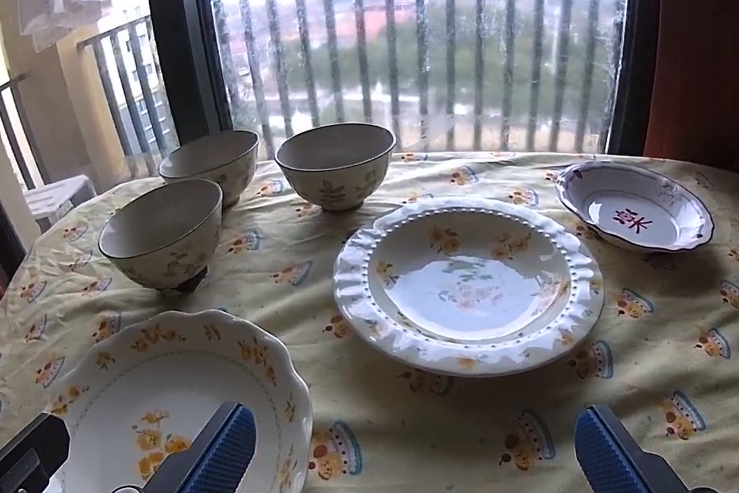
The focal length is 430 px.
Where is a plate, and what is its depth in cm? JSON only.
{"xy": [450, 285], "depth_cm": 35.2}
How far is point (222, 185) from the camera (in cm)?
42.7
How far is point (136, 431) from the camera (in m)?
0.25
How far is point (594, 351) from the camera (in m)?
0.30
